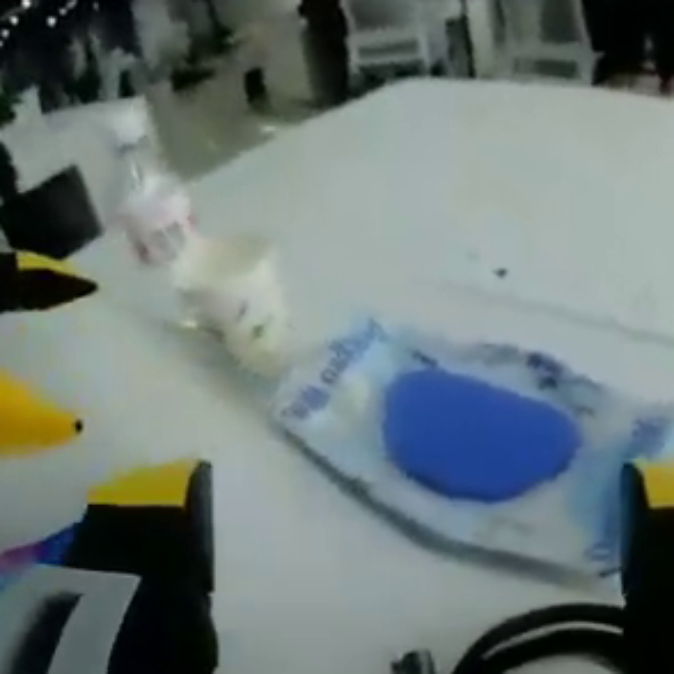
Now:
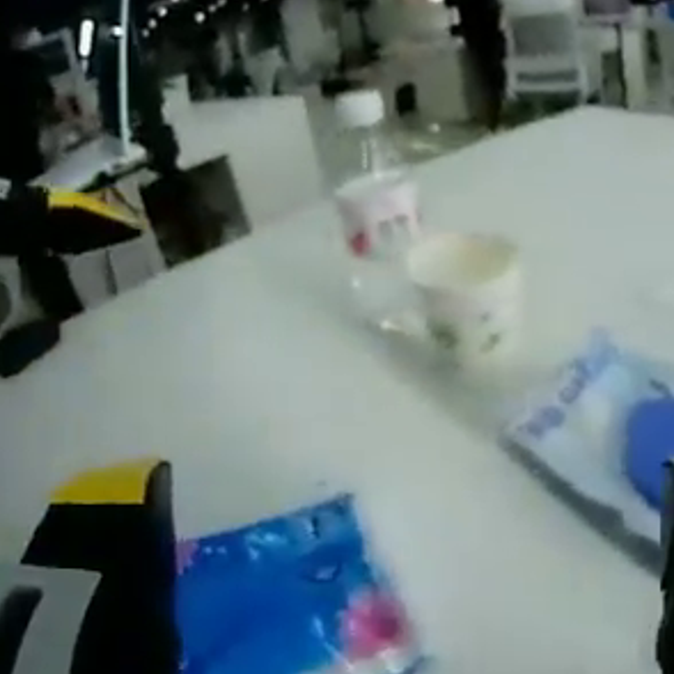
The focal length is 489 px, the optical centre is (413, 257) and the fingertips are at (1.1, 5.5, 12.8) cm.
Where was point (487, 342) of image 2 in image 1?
[252, 333]
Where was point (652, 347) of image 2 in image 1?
[422, 320]
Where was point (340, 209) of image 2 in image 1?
[125, 223]
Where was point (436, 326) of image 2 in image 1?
[204, 323]
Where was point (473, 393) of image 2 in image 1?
[249, 381]
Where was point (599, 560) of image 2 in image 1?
[361, 531]
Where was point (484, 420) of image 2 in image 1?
[256, 406]
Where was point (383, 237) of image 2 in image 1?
[159, 245]
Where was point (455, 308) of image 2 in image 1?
[215, 305]
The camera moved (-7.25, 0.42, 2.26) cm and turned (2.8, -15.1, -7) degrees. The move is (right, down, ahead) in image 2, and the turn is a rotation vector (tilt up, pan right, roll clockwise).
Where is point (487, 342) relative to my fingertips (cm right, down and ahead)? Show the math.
Same point in image 1: (252, 333)
Lens distortion: too large to triangulate
Depth ≈ 28.8 cm
Right of the camera = (x - centre x) * depth / focal length = (487 - 413) * 28.8 / 489 = 4.4 cm
Down from the camera = (y - centre y) * depth / focal length = (342 - 257) * 28.8 / 489 = 5.0 cm
Offset = (right, down, depth) - fingertips = (4.4, 5.0, 28.8) - (1.1, 5.5, 12.8) = (3.3, -0.5, 16.0) cm
Between the fingers? no
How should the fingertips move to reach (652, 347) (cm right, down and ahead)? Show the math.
Same point in image 1: (422, 320)
Lens distortion: too large to triangulate
Depth ≈ 30.1 cm
Right of the camera ≈ 16.3 cm
Down from the camera ≈ 6.1 cm
Offset = (right, down, depth) - fingertips = (16.3, 6.1, 30.1) - (1.1, 5.5, 12.8) = (15.2, 0.6, 17.3) cm
Between the fingers? no
